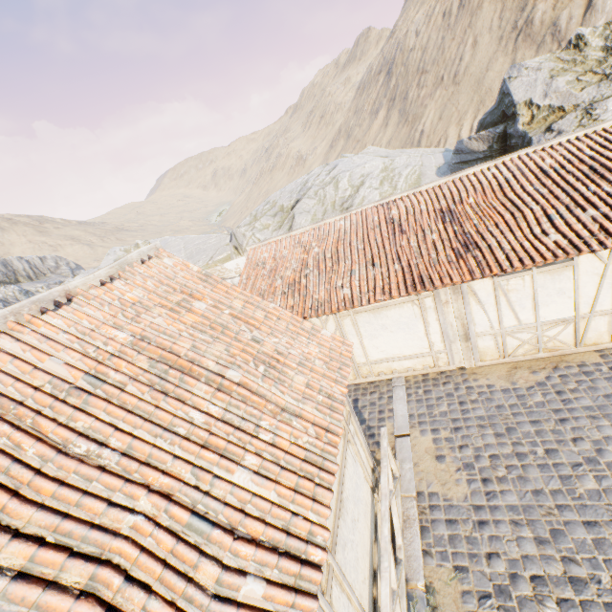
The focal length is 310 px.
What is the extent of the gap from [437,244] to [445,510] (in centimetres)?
559

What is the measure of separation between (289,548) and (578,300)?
796cm

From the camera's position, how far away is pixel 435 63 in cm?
4025

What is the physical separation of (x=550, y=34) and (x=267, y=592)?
4247cm

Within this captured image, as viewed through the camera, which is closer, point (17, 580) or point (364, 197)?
point (17, 580)

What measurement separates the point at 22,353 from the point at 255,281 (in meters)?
6.70

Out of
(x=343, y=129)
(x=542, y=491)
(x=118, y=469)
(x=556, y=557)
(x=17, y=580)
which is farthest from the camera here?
(x=343, y=129)

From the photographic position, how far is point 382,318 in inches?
328

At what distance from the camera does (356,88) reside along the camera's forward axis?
76.7 m

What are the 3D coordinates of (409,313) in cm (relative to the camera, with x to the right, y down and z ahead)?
(275, 19, 810)

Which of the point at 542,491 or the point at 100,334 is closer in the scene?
the point at 100,334

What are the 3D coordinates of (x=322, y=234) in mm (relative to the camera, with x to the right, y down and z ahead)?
(551, -2344, 10070)

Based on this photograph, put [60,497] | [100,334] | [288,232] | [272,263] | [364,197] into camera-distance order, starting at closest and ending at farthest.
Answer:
[60,497] → [100,334] → [272,263] → [288,232] → [364,197]

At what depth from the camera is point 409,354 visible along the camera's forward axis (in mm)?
8688

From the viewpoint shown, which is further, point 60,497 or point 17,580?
point 60,497

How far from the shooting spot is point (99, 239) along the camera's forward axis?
78.1 m

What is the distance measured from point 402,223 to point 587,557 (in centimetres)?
740

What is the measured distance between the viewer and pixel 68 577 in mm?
2227

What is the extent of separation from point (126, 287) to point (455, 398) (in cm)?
766

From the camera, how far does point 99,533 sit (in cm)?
244

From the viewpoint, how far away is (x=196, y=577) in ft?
8.20

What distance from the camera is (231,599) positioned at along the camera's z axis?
2475 mm

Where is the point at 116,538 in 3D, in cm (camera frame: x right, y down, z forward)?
(-152, 186, 245)
